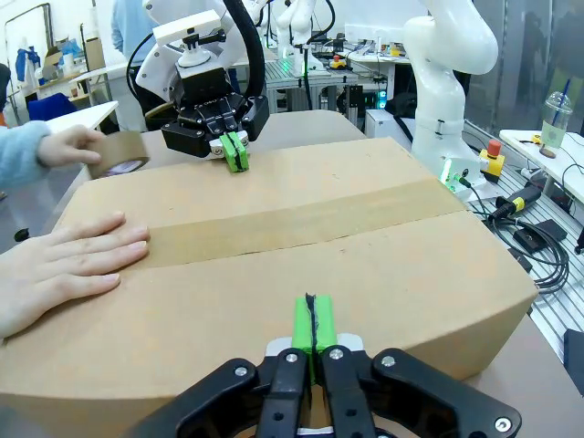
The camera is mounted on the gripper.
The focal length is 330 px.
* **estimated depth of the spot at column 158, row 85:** 38 centimetres.
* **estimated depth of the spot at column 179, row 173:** 31 centimetres.
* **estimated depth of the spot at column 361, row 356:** 11 centimetres.
